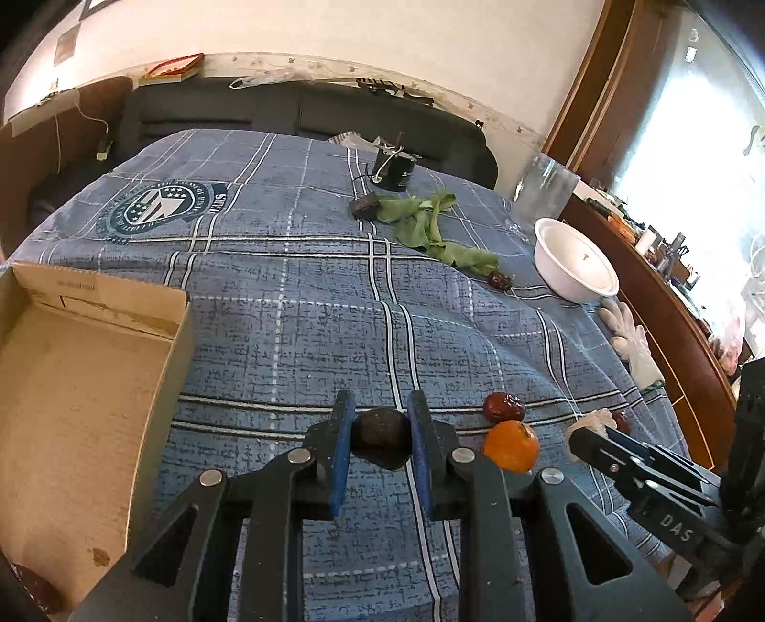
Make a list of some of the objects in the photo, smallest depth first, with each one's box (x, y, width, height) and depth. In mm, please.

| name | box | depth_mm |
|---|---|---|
| orange fruit | [483, 420, 57, 53] | 140 |
| green leafy vegetable | [377, 189, 122, 86] | 322 |
| white bowl | [534, 218, 85, 86] | 372 |
| clear plastic cup | [509, 153, 71, 89] | 380 |
| black leather sofa | [29, 77, 468, 144] | 1056 |

